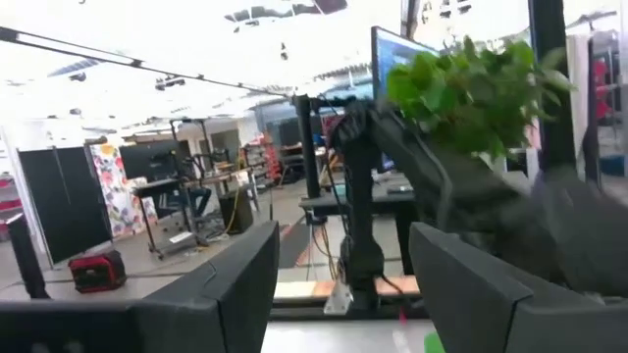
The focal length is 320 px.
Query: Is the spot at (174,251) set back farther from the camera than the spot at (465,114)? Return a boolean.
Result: True
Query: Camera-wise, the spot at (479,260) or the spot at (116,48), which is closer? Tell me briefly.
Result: Should be the spot at (479,260).
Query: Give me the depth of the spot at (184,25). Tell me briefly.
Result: Depth: 12 feet.
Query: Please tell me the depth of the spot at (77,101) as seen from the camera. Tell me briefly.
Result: I'd estimate 15 feet.
